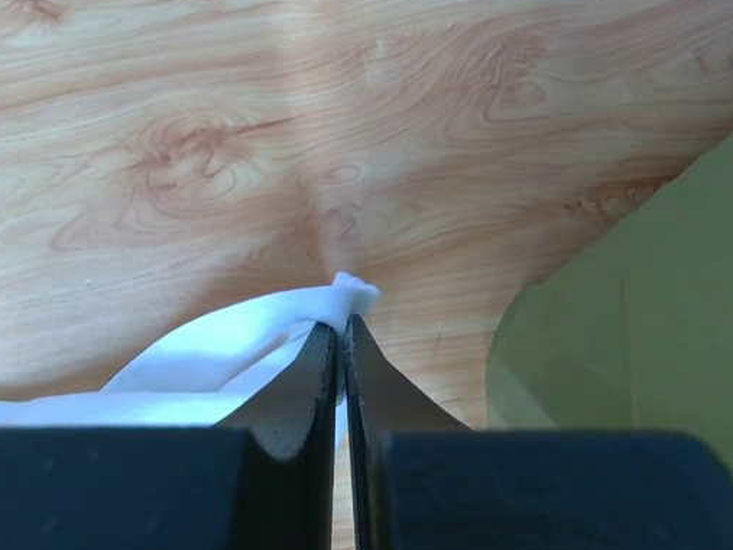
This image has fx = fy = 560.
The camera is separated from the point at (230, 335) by 20.3 cm.
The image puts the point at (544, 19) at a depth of 20.4 cm.
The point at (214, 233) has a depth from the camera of 20.5 cm.
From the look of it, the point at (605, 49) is 20.9 cm from the camera.
